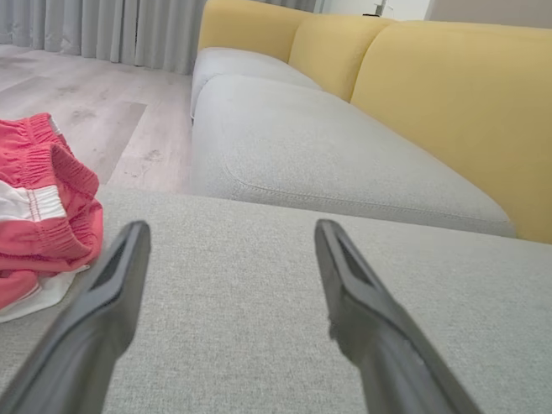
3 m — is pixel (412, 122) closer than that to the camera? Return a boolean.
True

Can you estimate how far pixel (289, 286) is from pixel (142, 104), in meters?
~2.22 m

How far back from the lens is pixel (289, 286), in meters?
~0.33 m

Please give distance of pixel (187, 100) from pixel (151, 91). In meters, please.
~0.26 m

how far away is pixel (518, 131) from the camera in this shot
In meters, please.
~0.87 m

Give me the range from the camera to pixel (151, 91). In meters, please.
~2.65 m

